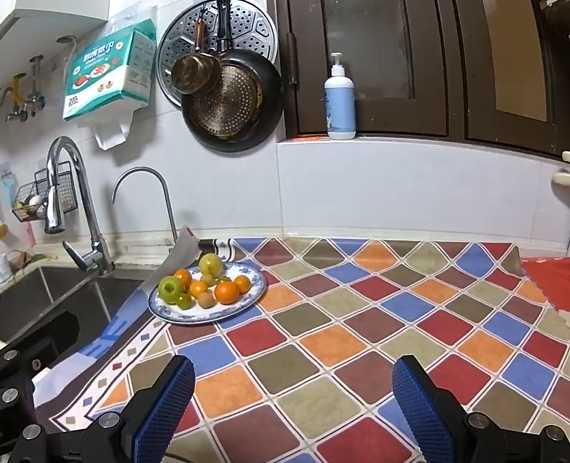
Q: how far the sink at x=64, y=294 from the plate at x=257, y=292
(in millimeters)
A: roughly 539 mm
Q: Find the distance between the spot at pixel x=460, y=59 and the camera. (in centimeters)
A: roughly 50.6 cm
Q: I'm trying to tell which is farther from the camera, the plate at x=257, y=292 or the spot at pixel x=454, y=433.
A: the plate at x=257, y=292
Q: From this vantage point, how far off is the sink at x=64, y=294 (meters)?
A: roughly 0.612 m
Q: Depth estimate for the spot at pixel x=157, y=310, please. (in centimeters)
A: roughly 46.3 cm
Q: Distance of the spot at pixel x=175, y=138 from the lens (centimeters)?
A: roughly 65.2 cm
